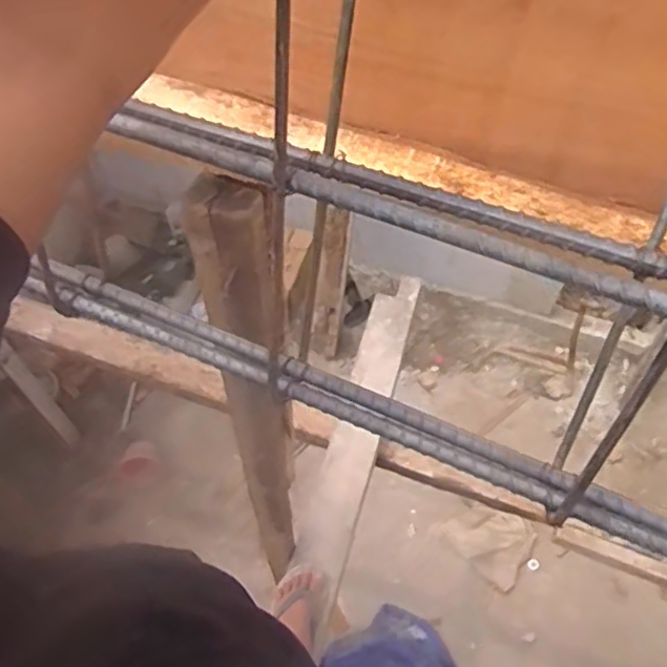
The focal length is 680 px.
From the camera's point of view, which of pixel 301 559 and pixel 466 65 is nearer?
pixel 466 65

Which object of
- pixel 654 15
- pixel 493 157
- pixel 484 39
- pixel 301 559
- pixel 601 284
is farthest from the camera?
pixel 301 559

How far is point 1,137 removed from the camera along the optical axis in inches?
6.51

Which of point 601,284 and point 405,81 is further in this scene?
point 405,81

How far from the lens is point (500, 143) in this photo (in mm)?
449

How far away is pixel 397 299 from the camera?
180.9 centimetres

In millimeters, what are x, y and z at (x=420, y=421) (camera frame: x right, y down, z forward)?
(49, 49, 382)

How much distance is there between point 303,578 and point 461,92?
122.8 centimetres

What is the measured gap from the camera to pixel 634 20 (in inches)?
14.17

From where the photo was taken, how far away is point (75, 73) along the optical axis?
17.7 centimetres

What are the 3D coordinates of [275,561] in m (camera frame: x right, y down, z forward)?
(-0.120, 0.474, 1.425)

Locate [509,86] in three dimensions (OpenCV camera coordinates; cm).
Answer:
(10.8, -15.2, 41.7)

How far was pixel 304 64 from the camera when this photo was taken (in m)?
0.452

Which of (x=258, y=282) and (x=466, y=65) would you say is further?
(x=258, y=282)

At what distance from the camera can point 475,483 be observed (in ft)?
5.305

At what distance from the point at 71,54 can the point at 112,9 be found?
1.6cm

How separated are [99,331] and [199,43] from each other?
143.4 centimetres

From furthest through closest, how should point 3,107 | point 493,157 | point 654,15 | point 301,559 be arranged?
point 301,559, point 493,157, point 654,15, point 3,107

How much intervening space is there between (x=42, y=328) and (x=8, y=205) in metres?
1.806

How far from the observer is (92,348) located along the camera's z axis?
5.980 ft

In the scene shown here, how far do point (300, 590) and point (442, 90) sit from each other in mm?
1224

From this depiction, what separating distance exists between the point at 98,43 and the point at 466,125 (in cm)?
31.4

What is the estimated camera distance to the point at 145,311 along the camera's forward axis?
0.434 metres
